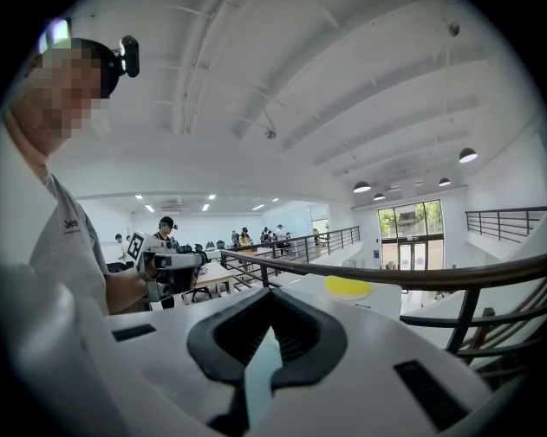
- Camera-to-point (227, 189) range?
- 2.32 metres
- How far away from the viewer does point (375, 124) sit?
- 2.21 metres
- Distance from point (224, 132) to point (227, 189)?
- 1.23 metres
- point (364, 196) or point (292, 115) nearer to camera
- point (292, 115)
- From where the camera sits, does point (380, 215) lie nearer than point (224, 132)?
- nope
- Less than 11 metres between the lens and point (353, 181)?
- yep
- Estimate the distance that separates point (292, 115) and point (364, 196).
- 5.28 metres
